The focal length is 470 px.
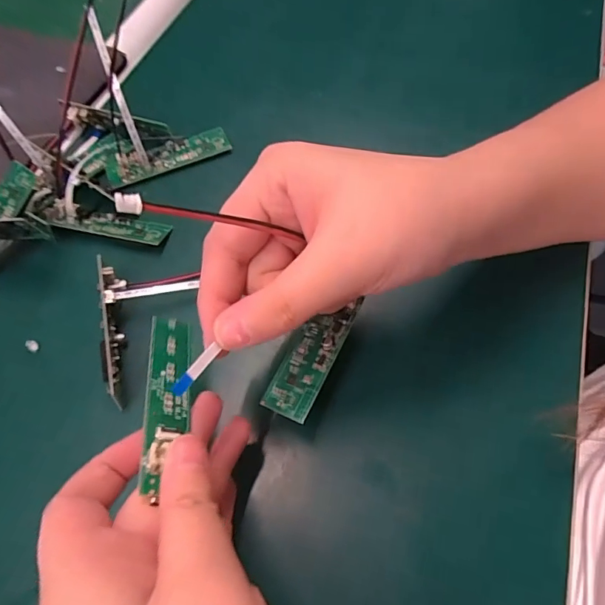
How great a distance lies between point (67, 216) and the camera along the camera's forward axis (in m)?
0.285

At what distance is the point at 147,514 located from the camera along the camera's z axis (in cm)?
15.7

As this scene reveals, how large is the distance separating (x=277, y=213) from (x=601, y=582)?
0.227m

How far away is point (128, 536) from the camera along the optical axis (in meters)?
0.146

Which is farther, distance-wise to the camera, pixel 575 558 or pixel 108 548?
pixel 575 558

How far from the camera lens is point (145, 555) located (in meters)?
0.140

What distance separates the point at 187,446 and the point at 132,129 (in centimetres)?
21.1

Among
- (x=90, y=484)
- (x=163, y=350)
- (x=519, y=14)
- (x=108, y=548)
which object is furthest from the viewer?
(x=519, y=14)

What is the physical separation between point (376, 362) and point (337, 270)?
0.362 ft

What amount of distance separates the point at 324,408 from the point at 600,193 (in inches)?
6.65

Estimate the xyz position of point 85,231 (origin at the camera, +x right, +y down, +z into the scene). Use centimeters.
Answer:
(-13.2, -4.3, 28.3)

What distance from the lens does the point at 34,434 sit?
0.251 metres

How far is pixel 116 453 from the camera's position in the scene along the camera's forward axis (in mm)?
170

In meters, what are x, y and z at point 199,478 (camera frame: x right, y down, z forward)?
(-0.034, 0.059, 0.155)

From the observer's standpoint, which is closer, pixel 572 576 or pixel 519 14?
pixel 572 576

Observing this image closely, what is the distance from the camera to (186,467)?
0.512 feet

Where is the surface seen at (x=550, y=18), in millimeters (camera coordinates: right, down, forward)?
(212, -243, 399)

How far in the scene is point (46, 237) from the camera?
0.279m

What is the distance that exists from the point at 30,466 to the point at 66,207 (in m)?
0.150

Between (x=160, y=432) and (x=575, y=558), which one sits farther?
(x=575, y=558)

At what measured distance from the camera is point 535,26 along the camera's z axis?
1.325 ft

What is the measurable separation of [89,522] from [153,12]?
1.718ft

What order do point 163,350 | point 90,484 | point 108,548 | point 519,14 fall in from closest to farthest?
point 108,548 → point 90,484 → point 163,350 → point 519,14
